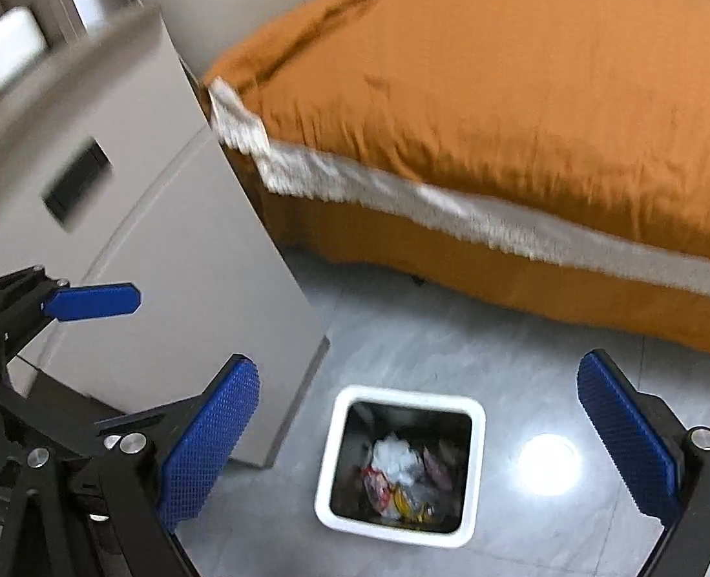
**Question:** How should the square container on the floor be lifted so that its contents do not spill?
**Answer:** Keep it upright by the rim.

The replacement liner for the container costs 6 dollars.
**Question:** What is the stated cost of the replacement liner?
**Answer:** 6 dollars.

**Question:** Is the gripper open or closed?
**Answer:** Open.

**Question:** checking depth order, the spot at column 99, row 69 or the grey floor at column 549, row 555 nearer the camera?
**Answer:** the spot at column 99, row 69

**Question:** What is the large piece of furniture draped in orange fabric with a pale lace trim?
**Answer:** A bed.

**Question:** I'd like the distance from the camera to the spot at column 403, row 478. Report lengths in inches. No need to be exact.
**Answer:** 28 inches

